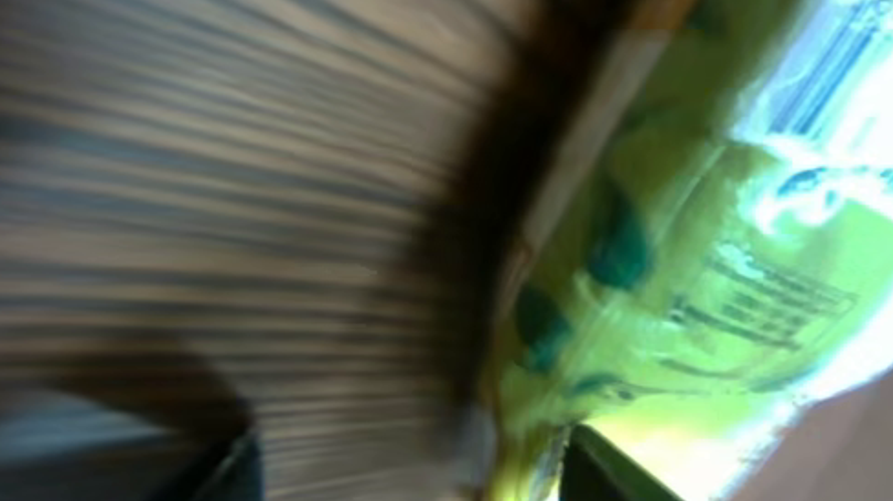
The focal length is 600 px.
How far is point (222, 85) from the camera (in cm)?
7.1
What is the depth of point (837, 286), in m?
0.082
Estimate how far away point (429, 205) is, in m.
0.100
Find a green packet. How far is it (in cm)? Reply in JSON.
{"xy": [791, 105], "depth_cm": 7.1}
